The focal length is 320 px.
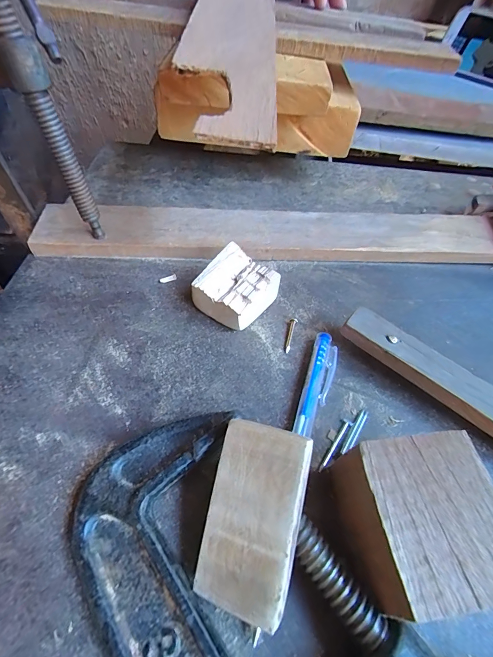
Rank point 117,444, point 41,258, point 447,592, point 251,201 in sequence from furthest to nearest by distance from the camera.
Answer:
point 251,201 → point 41,258 → point 117,444 → point 447,592

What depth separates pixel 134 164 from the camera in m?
0.30

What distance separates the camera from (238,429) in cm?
12.6

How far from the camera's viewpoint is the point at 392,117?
36.2cm

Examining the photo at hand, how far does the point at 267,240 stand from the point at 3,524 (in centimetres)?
21.0

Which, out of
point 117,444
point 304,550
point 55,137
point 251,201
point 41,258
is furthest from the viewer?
point 251,201

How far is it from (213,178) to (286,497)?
274mm

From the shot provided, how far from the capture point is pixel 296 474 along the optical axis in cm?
11.4

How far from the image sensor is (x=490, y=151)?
1.155 feet

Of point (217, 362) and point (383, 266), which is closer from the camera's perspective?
point (217, 362)

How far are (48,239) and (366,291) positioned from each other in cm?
22.1

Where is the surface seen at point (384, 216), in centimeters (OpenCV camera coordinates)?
(11.4, -9.2, 26.6)

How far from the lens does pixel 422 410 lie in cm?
17.2

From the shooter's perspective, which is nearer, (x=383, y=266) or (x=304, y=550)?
(x=304, y=550)

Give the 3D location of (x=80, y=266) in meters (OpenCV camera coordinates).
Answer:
(-0.114, -0.043, 0.221)

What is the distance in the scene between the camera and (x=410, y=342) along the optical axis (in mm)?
176

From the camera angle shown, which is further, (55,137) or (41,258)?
(41,258)

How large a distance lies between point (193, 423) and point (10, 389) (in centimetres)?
10.0

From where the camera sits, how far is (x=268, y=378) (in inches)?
7.03

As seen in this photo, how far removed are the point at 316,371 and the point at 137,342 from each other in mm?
103

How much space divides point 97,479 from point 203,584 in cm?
5.8

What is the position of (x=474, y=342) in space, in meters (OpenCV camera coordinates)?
(0.144, 0.009, 0.203)

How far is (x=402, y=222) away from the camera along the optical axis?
259 millimetres
